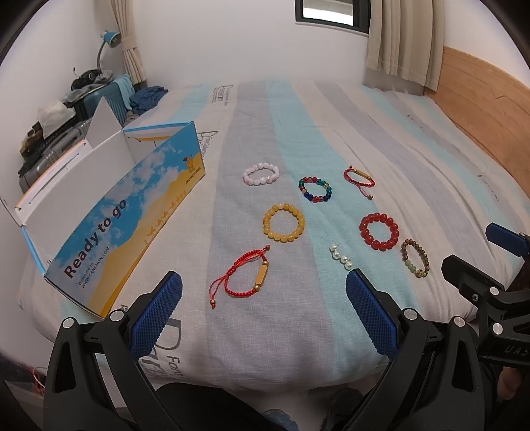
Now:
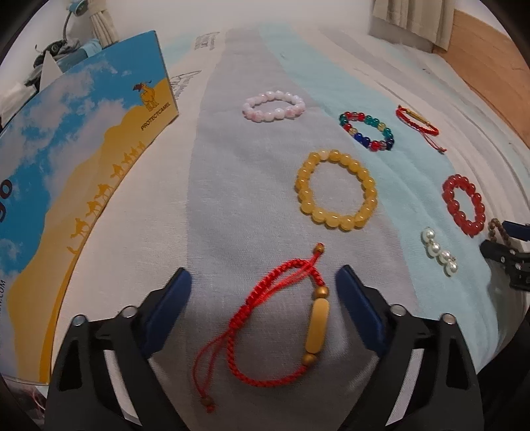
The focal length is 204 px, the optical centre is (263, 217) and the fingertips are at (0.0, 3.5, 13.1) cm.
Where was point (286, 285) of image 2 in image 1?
[251, 260]
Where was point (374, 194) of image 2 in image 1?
[302, 226]
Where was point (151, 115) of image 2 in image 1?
[191, 175]
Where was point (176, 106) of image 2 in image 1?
[204, 169]
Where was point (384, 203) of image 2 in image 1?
[308, 230]
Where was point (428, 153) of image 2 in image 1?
[356, 200]
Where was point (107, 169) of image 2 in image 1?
[168, 204]
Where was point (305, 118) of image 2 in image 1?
[277, 183]
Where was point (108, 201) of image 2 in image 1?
[167, 220]
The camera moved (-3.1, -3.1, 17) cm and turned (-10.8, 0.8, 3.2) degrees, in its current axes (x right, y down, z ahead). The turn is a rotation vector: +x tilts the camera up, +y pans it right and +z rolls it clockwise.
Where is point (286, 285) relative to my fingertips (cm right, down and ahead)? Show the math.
Match in image 1: (251, 260)
Lens distortion: small
With the camera's turn undone = (251, 260) rotated by (10.8, -0.8, -3.2) degrees = (250, 222)
Disparity in y = 222 − 285 = -63 px
Pixels from centre = 222 − 217 = 5 px
Depth = (focal length × move down − pixels from centre × move ahead) / disparity = (204 × (-3.1) − 5 × 17) / (-63) = (-632.4 − 85) / (-63) = -717.4 / (-63) = 11.4 cm
Right of the camera ≈ 1.4 cm
Down from the camera ≈ 3.9 cm
Offset = (right, down, depth) − fingertips = (1.4, 3.9, 11.4) − (0.0, 3.5, 13.1) = (1.4, 0.4, -1.7) cm
Would the fingertips close on that exact spot? yes
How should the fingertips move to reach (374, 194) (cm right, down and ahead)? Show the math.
Match in image 1: (302, 226)
Lens distortion: too large to triangulate
Depth ≈ 14.1 cm
Right of the camera ≈ 8.6 cm
Down from the camera ≈ -1.8 cm
Offset = (right, down, depth) − fingertips = (8.6, -1.8, 14.1) − (0.0, 3.5, 13.1) = (8.6, -5.3, 1.0) cm
Would the fingertips close on that exact spot? no
